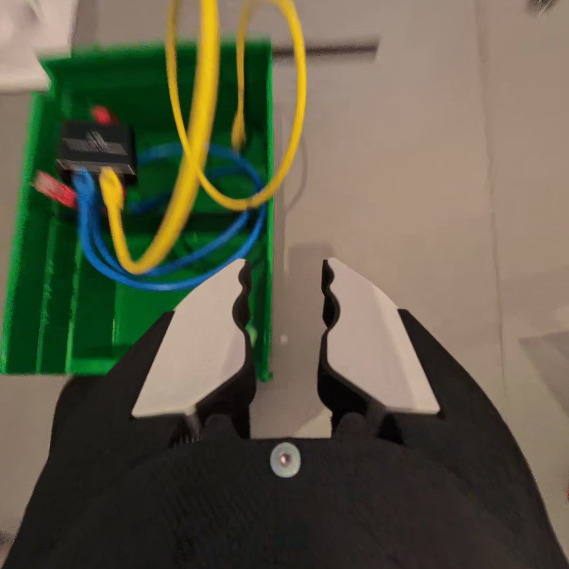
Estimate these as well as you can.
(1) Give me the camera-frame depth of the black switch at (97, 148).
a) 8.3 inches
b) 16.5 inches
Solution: a) 8.3 inches
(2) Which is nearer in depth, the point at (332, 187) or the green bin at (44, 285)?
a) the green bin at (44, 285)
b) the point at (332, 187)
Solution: a) the green bin at (44, 285)
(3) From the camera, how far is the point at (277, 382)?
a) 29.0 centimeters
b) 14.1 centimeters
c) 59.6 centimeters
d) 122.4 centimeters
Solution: a) 29.0 centimeters
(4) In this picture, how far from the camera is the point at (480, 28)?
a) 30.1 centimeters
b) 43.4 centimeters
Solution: a) 30.1 centimeters
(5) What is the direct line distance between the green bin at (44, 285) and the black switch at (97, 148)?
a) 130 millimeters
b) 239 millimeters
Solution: a) 130 millimeters
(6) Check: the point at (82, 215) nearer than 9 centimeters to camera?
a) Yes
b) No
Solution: b) No
